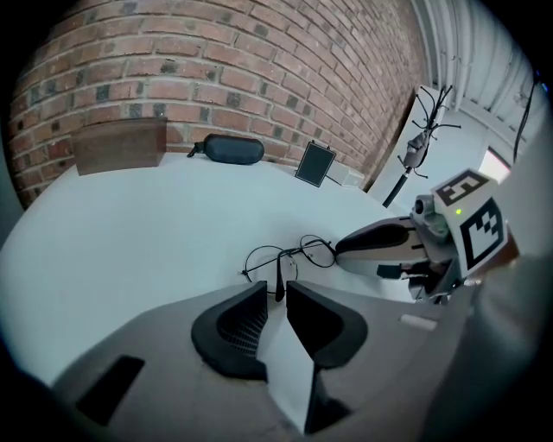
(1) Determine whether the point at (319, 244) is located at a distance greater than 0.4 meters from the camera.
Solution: Nope
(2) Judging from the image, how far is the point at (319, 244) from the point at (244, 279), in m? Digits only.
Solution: 0.121
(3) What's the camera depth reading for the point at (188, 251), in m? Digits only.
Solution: 0.117
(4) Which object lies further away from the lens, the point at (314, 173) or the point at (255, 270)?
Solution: point at (314, 173)
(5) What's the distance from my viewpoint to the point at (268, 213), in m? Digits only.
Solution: 0.209
